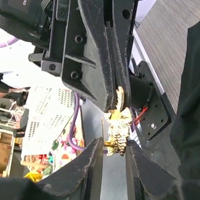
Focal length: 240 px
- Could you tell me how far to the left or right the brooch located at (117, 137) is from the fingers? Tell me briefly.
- Estimate: 0.003 meters to the right.
